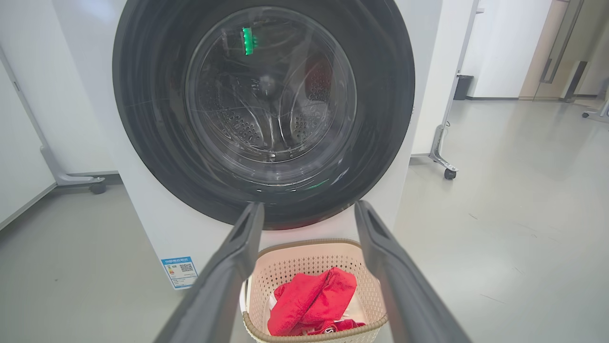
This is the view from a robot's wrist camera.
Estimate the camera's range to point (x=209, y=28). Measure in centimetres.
33.9cm
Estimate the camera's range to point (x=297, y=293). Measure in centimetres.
41.7cm
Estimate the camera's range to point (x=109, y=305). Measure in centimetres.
45.4cm
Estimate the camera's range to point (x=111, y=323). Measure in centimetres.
43.0cm
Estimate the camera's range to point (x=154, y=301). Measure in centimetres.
48.4cm
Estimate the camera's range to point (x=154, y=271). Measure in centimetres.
54.1cm
